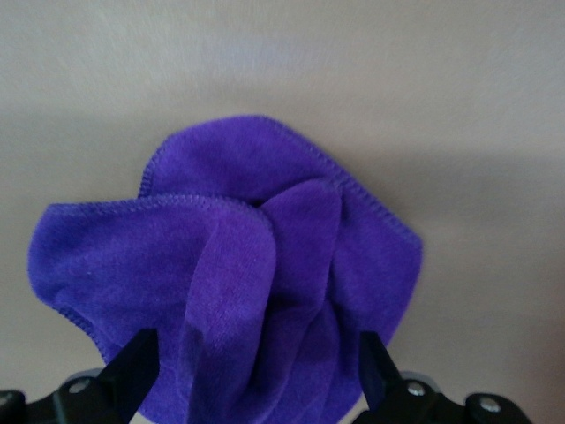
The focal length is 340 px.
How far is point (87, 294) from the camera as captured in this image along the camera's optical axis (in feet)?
0.553

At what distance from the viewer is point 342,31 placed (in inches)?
5.73

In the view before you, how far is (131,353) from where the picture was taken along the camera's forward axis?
0.127 metres

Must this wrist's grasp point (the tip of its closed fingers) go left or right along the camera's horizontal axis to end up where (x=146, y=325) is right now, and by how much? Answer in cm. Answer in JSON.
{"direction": "left", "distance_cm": 5.8}

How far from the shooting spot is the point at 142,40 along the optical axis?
0.153 m

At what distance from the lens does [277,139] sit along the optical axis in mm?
152

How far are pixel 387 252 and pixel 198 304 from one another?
0.090 meters

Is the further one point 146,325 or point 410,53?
point 146,325

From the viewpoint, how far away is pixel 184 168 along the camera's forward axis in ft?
0.518

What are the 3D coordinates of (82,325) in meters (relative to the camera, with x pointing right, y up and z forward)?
(-0.112, -0.062, 0.188)

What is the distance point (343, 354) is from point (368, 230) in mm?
63

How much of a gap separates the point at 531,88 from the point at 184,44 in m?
0.153

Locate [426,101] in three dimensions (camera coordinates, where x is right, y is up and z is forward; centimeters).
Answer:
(6.3, 5.0, 15.1)

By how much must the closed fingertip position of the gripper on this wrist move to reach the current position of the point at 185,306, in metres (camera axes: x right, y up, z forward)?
(-0.038, 0.014, 0.004)

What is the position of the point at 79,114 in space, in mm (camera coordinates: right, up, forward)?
(-100, 48, 165)

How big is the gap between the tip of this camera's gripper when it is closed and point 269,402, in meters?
0.028

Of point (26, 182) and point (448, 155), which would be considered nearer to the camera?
point (448, 155)

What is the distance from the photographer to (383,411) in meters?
0.091

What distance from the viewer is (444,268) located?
173 millimetres

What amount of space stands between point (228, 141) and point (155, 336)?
0.299 ft

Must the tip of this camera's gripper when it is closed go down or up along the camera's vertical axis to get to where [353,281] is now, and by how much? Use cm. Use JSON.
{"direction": "up", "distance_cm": 2.7}

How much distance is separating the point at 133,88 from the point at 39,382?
0.643 ft

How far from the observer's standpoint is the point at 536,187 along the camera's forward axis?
158 mm

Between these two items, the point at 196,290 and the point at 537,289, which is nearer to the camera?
the point at 196,290

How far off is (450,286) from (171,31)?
18.3cm
